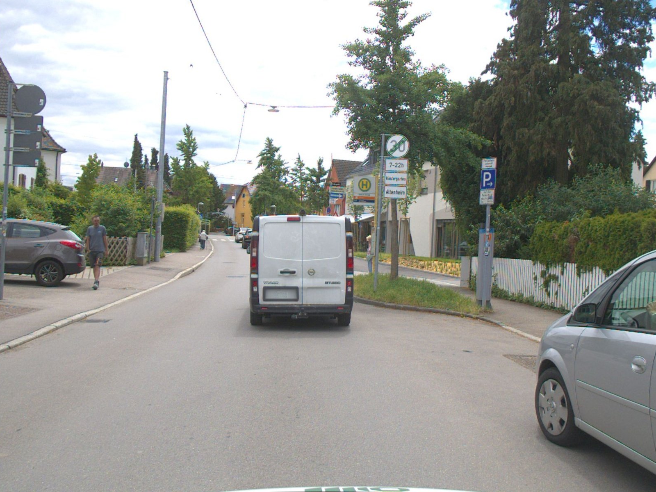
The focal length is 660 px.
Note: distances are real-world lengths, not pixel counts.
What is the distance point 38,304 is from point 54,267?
467 centimetres

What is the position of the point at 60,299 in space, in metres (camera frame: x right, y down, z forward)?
(-6.08, 1.16, 15.00)

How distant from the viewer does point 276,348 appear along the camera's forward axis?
9.65 m

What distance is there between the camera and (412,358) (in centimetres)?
890

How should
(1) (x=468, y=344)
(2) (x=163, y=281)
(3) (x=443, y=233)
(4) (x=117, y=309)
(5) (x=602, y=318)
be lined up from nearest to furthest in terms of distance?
1. (5) (x=602, y=318)
2. (1) (x=468, y=344)
3. (4) (x=117, y=309)
4. (2) (x=163, y=281)
5. (3) (x=443, y=233)

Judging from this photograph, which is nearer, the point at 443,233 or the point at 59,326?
the point at 59,326

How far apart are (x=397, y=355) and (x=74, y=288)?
12113mm

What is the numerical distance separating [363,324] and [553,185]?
11.8m

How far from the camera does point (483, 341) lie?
10.7m

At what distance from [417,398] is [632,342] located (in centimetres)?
281

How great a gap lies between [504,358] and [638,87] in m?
15.1

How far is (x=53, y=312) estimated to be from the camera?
12385mm

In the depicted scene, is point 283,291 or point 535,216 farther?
point 535,216

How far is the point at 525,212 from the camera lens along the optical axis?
19162 mm

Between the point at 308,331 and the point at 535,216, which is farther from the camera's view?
the point at 535,216

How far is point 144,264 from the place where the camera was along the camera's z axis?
27.1 metres

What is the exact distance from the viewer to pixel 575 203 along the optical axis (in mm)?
17268

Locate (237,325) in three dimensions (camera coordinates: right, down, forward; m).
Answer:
(-1.64, 1.37, 11.99)

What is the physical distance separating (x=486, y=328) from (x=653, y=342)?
850 centimetres

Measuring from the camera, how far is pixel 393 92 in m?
17.4

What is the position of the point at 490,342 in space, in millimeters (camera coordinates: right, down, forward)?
(2575, 1456, 10527)

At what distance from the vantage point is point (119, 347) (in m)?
9.35

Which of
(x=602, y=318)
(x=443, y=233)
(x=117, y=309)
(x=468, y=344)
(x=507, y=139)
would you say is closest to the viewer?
(x=602, y=318)
